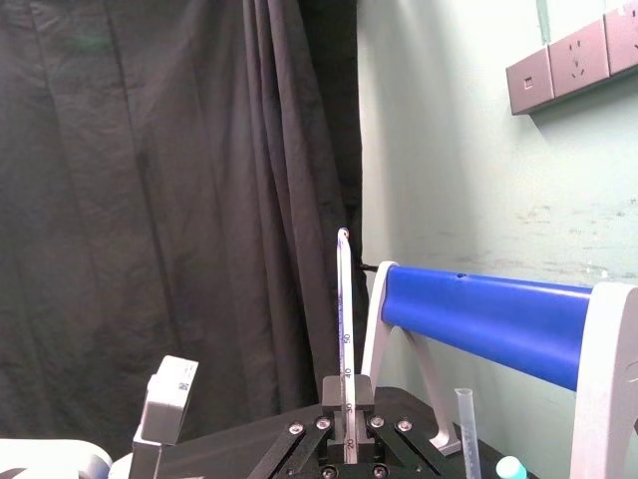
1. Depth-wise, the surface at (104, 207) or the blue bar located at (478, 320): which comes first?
blue bar located at (478, 320)
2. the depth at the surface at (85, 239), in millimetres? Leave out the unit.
1078
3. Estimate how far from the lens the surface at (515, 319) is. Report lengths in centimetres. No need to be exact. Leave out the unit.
31
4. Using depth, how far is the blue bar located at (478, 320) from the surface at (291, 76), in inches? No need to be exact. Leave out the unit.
28
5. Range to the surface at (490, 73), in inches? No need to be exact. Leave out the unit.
31
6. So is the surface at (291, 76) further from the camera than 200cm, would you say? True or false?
False
